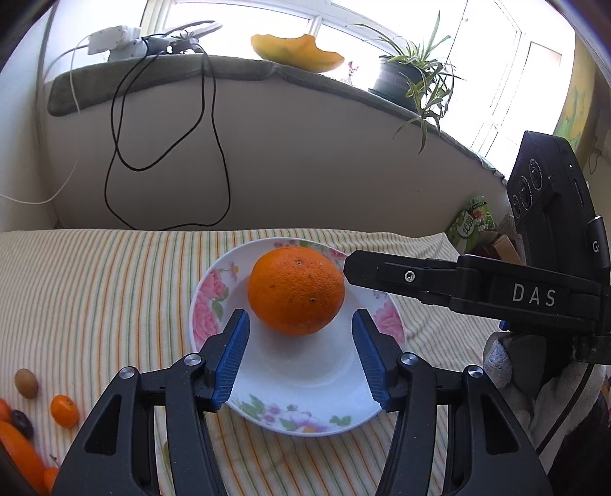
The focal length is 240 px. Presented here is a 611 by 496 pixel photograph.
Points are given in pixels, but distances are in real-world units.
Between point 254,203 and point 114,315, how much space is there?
1.171 feet

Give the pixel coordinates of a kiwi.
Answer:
(26, 382)

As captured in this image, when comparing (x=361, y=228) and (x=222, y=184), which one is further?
(x=361, y=228)

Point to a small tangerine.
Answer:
(64, 410)

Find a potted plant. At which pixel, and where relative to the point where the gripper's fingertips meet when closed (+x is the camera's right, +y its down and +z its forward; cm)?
(416, 80), offset (21.7, -36.0, 18.1)

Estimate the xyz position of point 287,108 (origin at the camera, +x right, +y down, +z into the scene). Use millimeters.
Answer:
(-23, -243, 338)

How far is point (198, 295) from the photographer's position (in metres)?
0.16

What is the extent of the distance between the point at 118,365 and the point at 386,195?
59.6 centimetres

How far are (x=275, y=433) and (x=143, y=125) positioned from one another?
43.3 cm

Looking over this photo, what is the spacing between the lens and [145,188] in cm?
35.4

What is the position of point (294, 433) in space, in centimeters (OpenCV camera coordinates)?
(-0.4, 10.5, 10.9)

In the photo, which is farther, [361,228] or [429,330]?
[361,228]

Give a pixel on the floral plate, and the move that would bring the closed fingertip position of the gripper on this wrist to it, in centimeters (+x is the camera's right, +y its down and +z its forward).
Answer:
(306, 405), offset (0.4, 6.8, 0.6)

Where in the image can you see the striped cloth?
(96, 290)

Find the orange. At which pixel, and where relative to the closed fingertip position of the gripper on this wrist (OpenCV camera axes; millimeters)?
(296, 290), offset (-3, -10, 27)

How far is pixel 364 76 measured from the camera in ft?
2.81

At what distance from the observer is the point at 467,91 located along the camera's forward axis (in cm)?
102.6

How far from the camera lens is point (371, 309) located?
0.21 meters

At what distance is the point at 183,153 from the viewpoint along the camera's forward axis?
0.34m

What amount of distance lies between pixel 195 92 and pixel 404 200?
0.55 metres

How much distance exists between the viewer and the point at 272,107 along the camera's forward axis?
0.33 metres

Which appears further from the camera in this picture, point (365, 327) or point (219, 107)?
point (219, 107)

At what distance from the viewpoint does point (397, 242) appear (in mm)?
336
